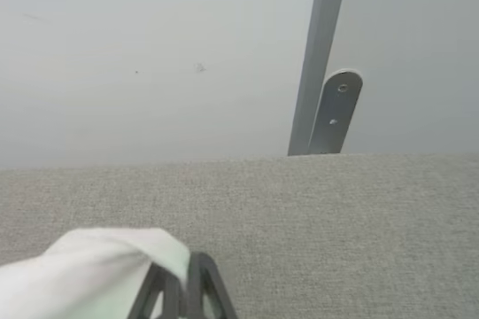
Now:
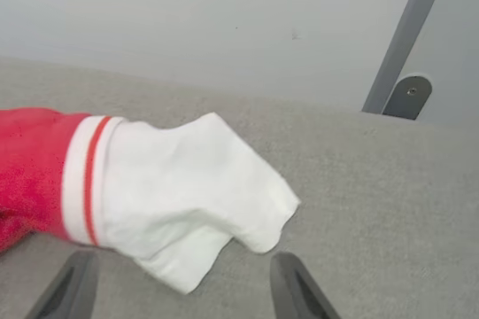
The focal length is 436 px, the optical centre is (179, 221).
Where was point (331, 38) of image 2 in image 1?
[241, 60]
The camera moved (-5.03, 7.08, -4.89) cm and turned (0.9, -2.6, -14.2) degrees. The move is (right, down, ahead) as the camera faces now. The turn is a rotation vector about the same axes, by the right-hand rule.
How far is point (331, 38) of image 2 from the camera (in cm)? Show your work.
Same point in image 1: (241, 60)
Lens distortion: small
With the camera's turn undone = (241, 60) rotated by (-0.9, 2.6, 14.2) degrees = (298, 89)
Disparity in y = 89 - 38 = 51 px
Pixels from centre = 89 - 221 = -132 px
Depth = (focal length * move down - pixels from centre * move ahead) / disparity = (436 * 7.08 - (-132) * (-4.89)) / 51 = (3086.88 - 645.48) / 51 = 2441.4 / 51 = 47.9 cm
